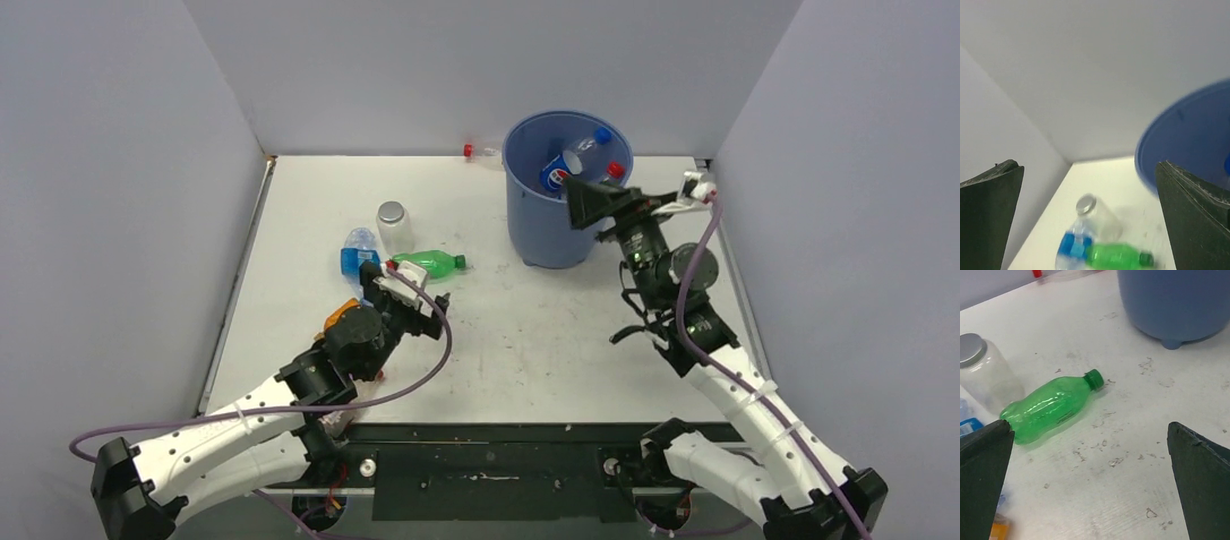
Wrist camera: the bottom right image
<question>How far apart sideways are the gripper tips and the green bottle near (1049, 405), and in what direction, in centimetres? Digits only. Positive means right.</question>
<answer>-6.3</answer>
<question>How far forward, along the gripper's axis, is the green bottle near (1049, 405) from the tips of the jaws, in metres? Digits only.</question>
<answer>0.142</answer>
